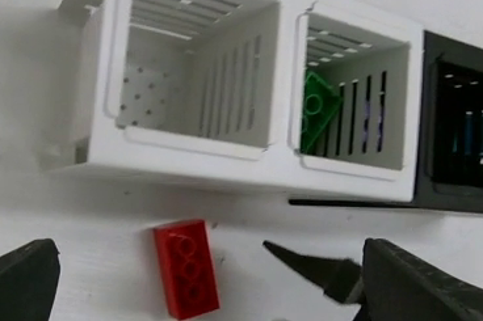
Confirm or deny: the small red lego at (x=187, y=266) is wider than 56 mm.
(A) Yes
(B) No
B
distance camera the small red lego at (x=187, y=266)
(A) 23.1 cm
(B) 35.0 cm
B
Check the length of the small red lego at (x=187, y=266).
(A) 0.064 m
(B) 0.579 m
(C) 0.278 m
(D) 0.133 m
A
